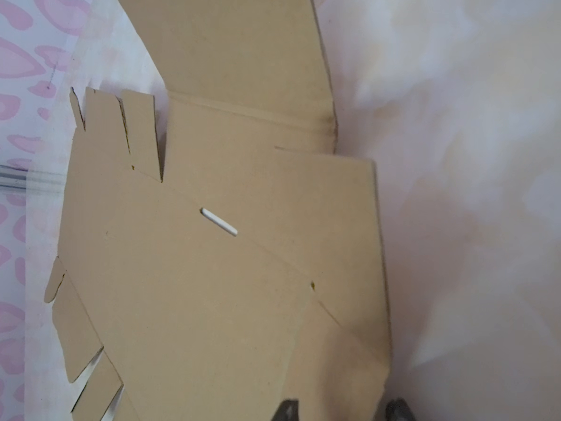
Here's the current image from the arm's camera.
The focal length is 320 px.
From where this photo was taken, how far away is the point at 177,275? 7.7 in
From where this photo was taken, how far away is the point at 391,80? 4.2 in
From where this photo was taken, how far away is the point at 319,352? 4.3 in
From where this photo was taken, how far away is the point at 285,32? 4.4 in
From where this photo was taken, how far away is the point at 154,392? 8.1 in
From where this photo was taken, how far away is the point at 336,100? 4.9 in
